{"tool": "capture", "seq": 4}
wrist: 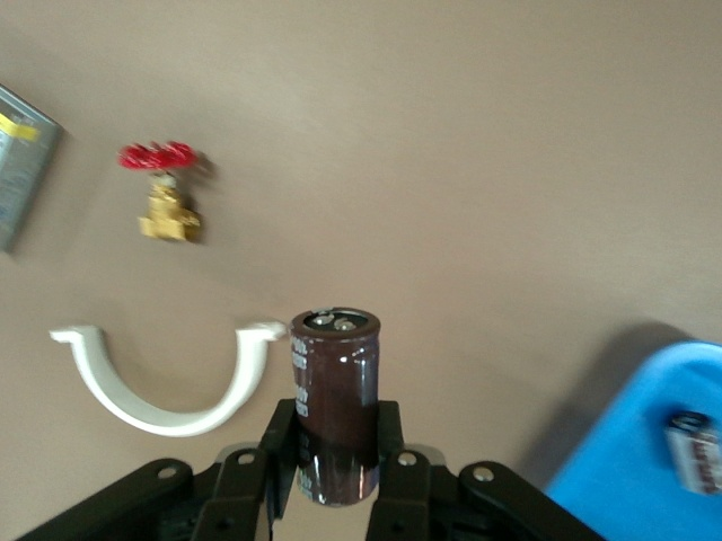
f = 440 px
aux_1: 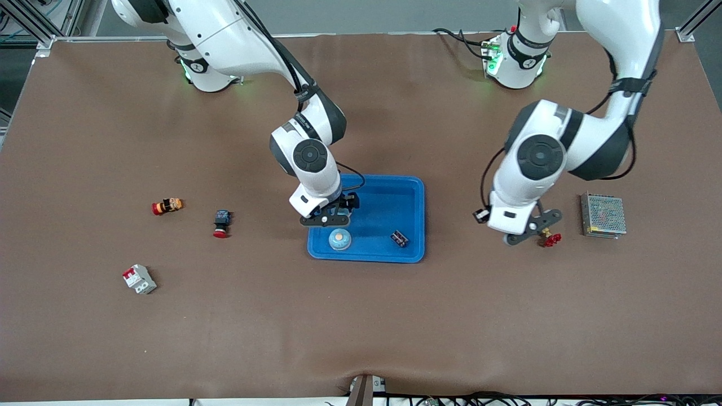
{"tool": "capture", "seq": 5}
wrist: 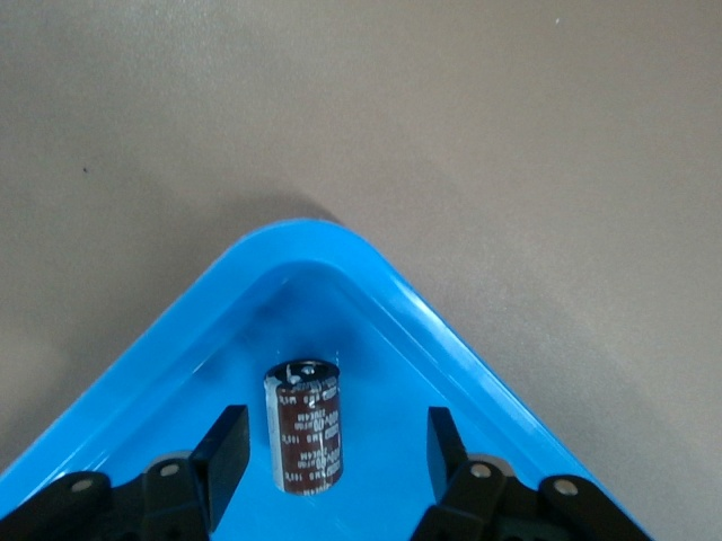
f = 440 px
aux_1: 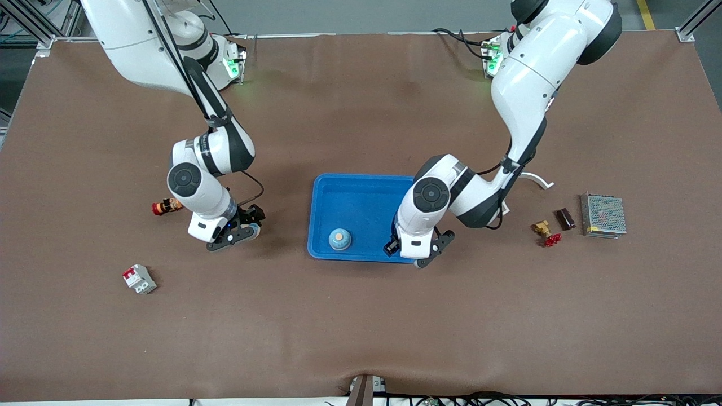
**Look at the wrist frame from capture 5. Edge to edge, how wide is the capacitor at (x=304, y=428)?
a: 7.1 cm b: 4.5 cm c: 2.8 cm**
c

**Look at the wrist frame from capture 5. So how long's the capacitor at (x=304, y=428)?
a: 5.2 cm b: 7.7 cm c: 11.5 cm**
a

